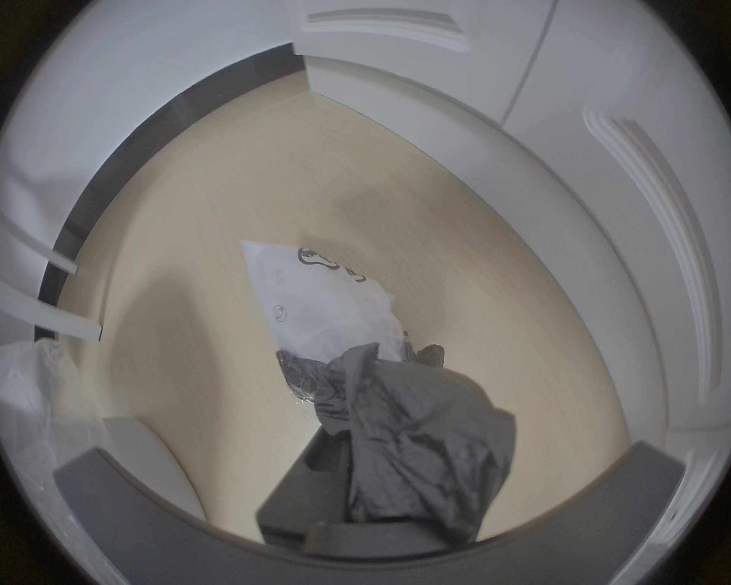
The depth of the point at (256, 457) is 0.13 m.
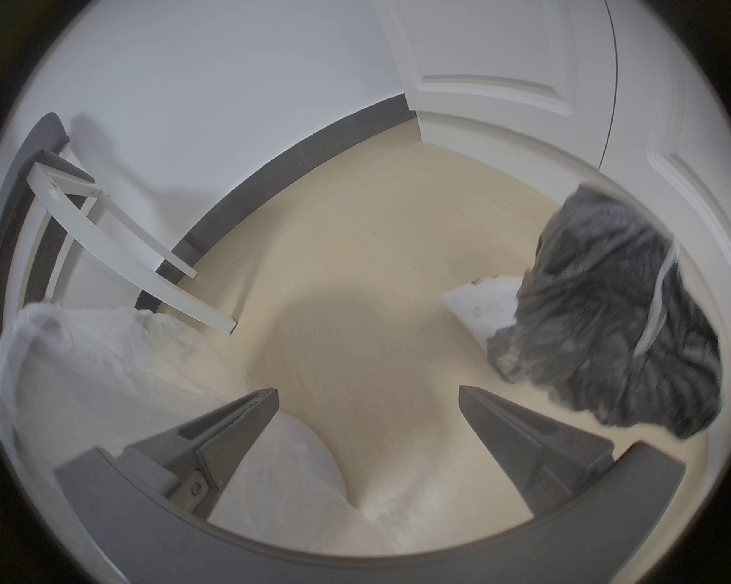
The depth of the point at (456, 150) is 0.34 m.
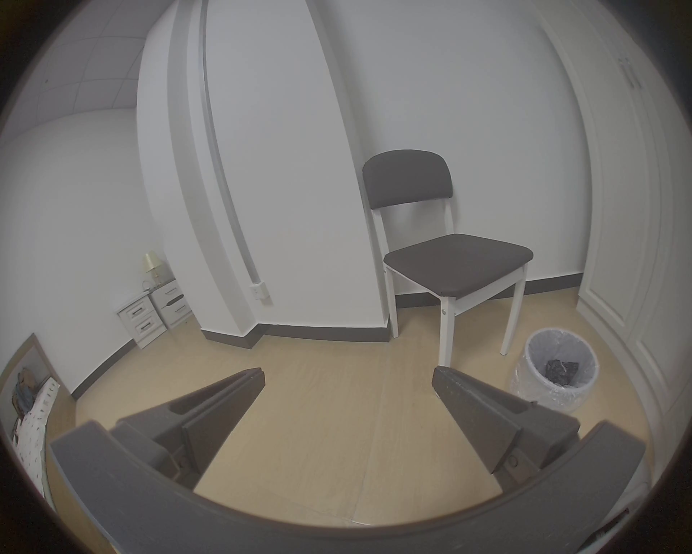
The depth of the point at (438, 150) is 0.69 m.
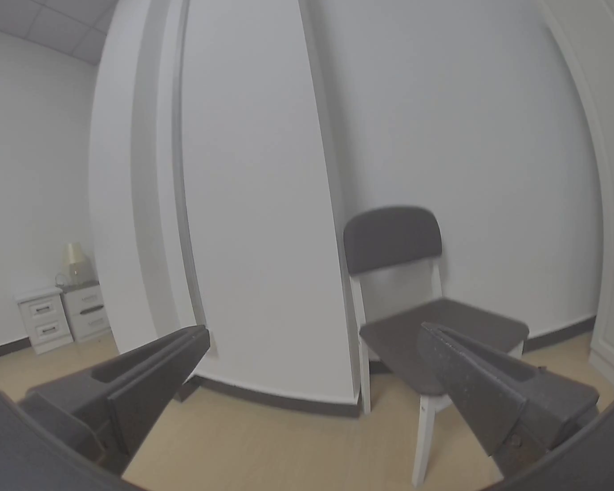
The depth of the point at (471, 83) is 0.70 m.
